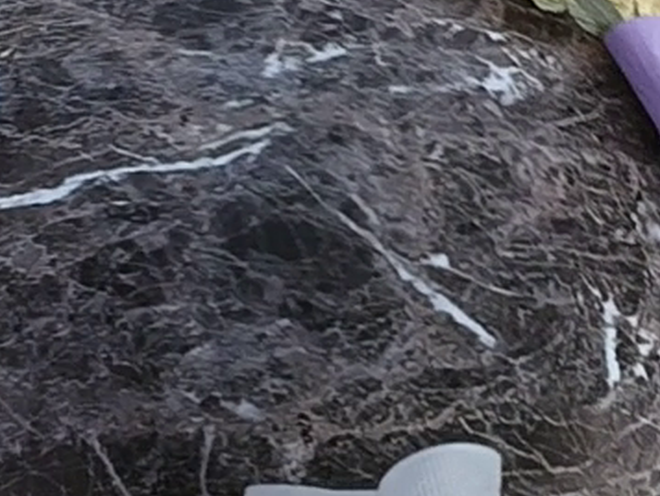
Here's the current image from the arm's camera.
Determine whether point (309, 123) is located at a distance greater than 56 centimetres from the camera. No.
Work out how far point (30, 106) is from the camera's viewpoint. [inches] Roughly 11.2 inches.
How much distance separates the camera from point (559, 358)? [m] Roughly 0.245 metres.
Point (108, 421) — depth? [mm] Roughly 221 millimetres.
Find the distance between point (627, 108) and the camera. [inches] Roughly 12.3 inches.
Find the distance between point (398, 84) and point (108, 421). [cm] Roughly 20.4 centimetres.
